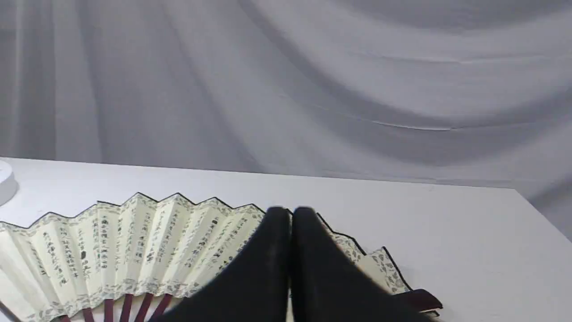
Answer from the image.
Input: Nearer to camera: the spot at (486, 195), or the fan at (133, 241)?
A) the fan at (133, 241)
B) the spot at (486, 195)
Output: A) the fan at (133, 241)
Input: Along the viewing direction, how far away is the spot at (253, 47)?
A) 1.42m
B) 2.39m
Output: A) 1.42m
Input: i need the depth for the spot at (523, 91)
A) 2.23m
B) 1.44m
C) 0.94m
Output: B) 1.44m
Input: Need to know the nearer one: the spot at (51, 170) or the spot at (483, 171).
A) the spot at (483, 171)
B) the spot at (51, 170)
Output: B) the spot at (51, 170)
